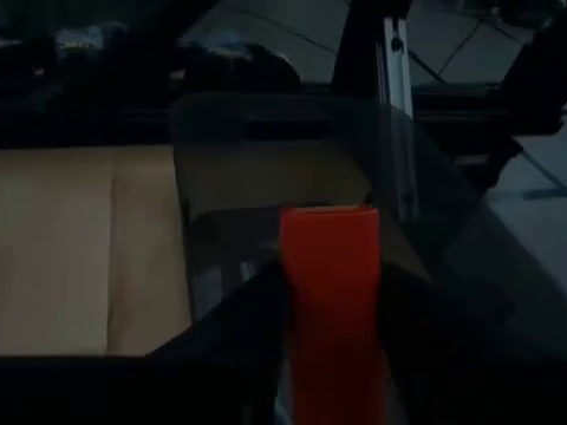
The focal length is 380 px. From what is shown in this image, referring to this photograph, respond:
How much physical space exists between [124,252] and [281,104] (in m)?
0.13

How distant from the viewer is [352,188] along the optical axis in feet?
0.83

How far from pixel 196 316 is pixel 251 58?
27.8 centimetres

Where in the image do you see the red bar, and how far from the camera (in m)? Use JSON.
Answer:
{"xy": [330, 272], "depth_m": 0.093}

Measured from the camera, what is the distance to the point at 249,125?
23.4 cm

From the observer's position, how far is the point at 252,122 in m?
0.23

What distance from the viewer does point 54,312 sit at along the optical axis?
0.20 meters

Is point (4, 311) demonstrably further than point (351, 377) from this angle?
Yes

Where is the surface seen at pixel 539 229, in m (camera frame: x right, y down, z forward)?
(1.133, 0.075, 1.637)

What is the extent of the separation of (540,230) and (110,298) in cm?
188.0

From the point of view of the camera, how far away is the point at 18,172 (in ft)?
0.87

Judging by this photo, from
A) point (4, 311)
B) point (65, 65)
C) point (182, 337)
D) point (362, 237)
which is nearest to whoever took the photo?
point (182, 337)

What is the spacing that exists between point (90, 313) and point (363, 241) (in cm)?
16.3

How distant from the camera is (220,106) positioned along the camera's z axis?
0.735ft

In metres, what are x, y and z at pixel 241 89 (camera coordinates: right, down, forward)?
(-0.038, -0.113, 0.353)

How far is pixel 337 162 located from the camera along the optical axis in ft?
0.85

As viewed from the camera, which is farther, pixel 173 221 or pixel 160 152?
pixel 160 152

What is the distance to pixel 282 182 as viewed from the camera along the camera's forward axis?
0.24 meters
